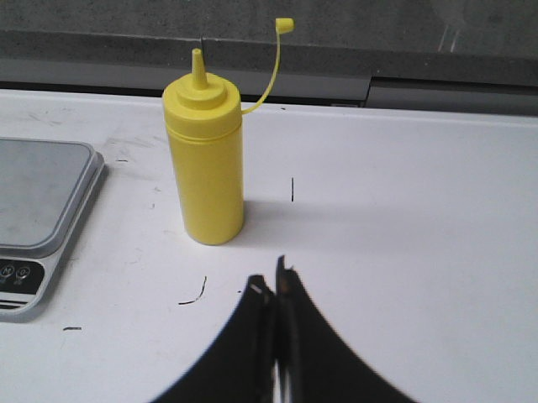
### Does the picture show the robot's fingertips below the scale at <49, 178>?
Yes.

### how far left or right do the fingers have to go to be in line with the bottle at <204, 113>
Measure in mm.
50 mm left, roughly.

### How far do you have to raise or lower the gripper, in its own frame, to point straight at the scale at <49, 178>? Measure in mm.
Move the gripper 66 mm down.

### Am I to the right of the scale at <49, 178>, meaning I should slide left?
Yes.

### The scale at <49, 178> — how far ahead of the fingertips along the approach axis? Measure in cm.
Close to 30.5 cm.

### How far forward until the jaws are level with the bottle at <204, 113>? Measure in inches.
Approx. 8.2 in.

